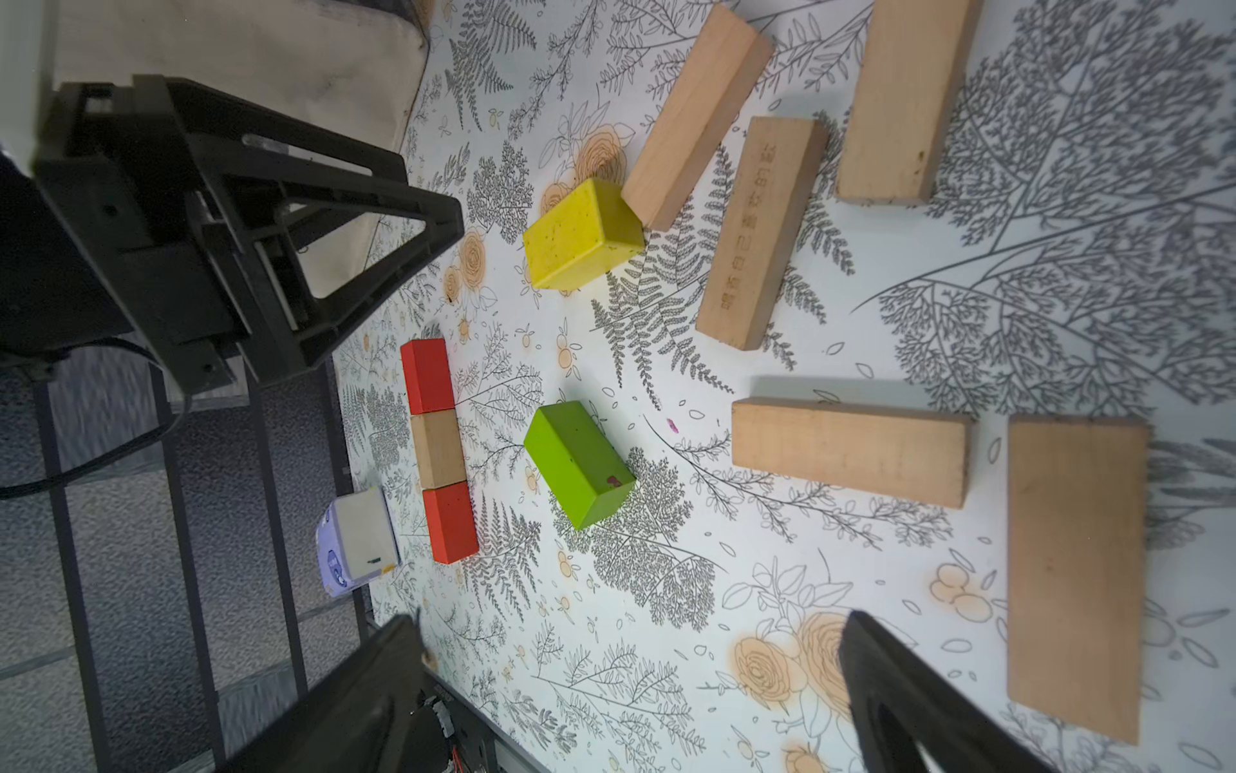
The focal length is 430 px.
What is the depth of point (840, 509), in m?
0.165
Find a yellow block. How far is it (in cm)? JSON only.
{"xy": [586, 237], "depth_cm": 20.3}
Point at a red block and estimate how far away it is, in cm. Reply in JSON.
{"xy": [427, 372], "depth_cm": 37.2}
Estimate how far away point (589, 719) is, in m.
0.294
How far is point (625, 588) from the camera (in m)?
0.255
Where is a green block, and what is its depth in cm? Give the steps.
Position in the image: (586, 473)
Endpoints: (545, 482), (606, 440)
Span in the image = sqrt((606 - 545)**2 + (482 - 440)**2) = 74 px
Physical span ~ 4.1 cm
Depth = focal length * physical span / span in the image = 430 * 4.1 / 74 = 23.8 cm
